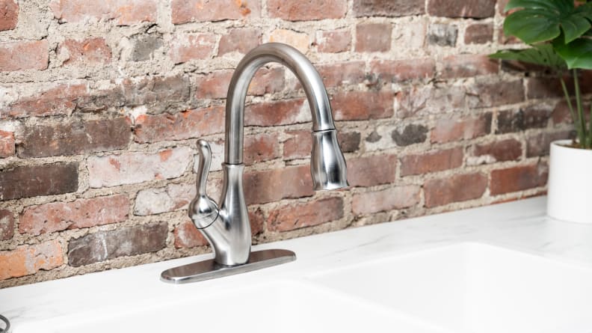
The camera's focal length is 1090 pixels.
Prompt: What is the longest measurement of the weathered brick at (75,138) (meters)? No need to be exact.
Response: Probably 0.2 m.

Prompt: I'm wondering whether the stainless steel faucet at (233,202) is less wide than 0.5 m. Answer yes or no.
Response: Yes

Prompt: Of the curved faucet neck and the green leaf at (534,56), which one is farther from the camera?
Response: The green leaf sits farther back.

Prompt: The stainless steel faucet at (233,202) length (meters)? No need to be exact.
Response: That's around 0.4 m.

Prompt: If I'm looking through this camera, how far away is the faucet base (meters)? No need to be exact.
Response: Looks like 1.8 m.

